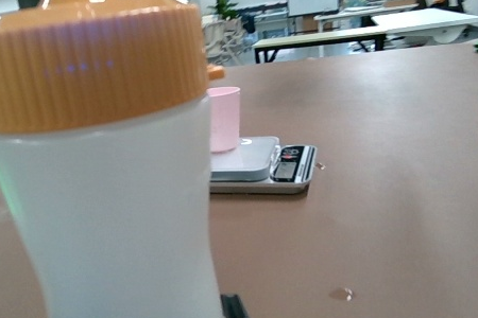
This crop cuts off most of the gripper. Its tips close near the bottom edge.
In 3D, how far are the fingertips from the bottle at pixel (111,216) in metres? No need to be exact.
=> ~0.10 metres.
